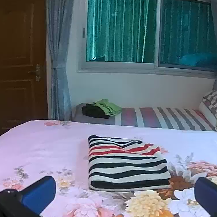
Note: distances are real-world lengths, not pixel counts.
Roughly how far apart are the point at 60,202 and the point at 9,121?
214.4 cm

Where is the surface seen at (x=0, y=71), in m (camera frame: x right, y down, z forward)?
(-1.243, -0.443, 2.207)

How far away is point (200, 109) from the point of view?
209.7cm

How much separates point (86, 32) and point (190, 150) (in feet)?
5.949

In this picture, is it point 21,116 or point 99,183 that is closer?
point 99,183

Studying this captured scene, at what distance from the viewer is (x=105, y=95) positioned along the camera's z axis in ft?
7.435

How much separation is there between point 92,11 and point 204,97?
1.523m

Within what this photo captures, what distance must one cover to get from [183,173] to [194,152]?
0.167 metres

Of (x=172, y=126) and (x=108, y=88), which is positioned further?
(x=108, y=88)

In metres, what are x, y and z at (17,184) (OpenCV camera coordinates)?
(-0.246, 0.195, 0.507)

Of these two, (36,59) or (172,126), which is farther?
(36,59)

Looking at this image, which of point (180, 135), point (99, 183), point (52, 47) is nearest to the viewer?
point (99, 183)

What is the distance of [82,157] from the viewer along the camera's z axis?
681mm

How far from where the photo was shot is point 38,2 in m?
2.022

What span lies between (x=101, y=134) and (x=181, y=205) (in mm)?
477

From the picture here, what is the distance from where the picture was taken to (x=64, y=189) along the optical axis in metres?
0.511

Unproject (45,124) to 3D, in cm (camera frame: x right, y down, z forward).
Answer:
(-29.3, 7.0, 94.9)

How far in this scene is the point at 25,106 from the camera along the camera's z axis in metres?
2.271

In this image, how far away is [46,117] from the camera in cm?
227.8

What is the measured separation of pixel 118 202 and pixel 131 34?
2.015 metres

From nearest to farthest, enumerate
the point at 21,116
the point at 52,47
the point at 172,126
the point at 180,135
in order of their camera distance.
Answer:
the point at 180,135 → the point at 172,126 → the point at 52,47 → the point at 21,116

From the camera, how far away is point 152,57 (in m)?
2.231

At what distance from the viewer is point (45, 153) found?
690 mm
